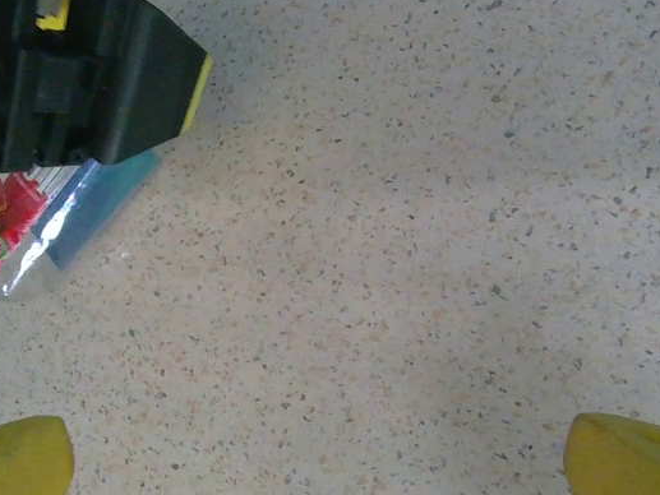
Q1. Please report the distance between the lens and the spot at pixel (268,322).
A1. 24.5 cm

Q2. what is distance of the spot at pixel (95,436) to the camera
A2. 26.9 cm

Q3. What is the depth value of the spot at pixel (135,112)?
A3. 18.0 cm

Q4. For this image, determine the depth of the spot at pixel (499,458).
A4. 20.6 cm

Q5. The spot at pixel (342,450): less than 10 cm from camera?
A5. no

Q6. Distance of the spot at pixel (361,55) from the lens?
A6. 24.6 cm

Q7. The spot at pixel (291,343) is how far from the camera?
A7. 24.0 cm

